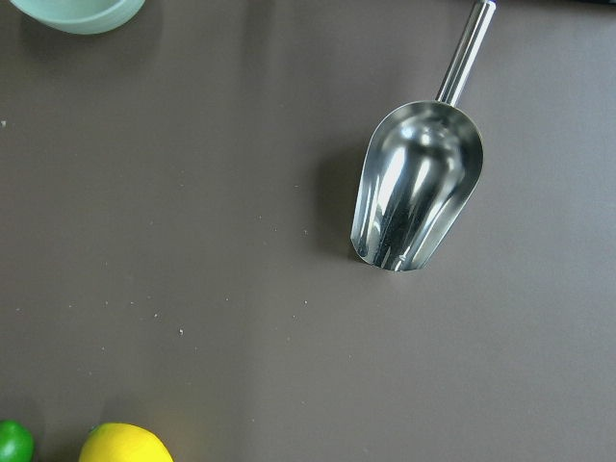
- If I'm looking through this camera, how far away is the spot at pixel x=171, y=447? Use metres. Number only.
= 0.387
- If I'm looking through this camera, how far away is the spot at pixel x=582, y=236? Use metres. Number only.
= 0.413
- If I'm looking through this camera, how far away is the spot at pixel x=34, y=183? Use metres. Number only.
= 0.409
